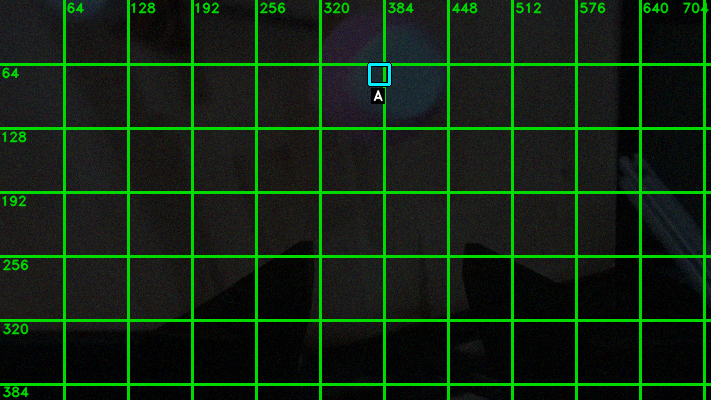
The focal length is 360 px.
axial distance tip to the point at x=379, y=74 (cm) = 2.0
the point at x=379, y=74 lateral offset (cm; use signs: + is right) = -0.4
